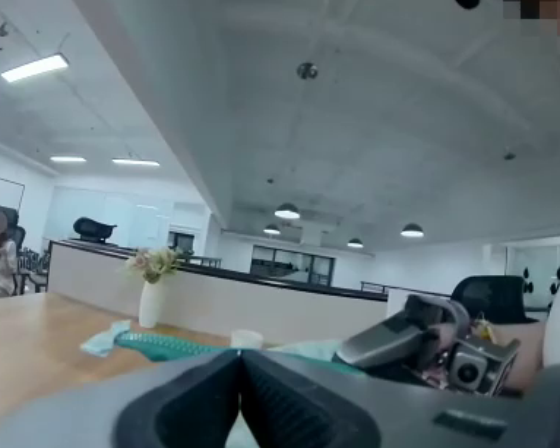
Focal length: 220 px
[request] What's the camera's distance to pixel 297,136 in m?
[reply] 4.07 m.
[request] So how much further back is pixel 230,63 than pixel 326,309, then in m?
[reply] 1.72 m.
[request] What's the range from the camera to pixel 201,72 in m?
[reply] 2.05 m.
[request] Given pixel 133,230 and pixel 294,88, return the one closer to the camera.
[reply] Pixel 294,88.
